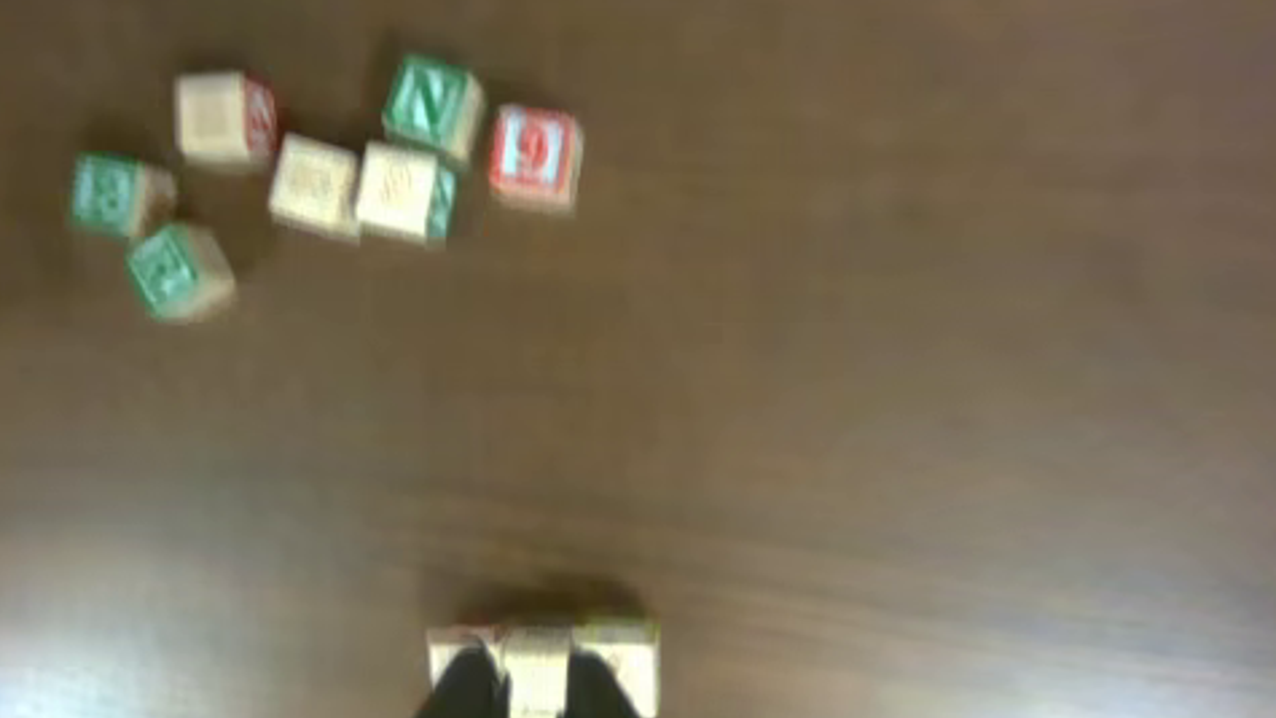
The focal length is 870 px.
Side to side, the width of the block at x=433, y=116 is about four centimetres.
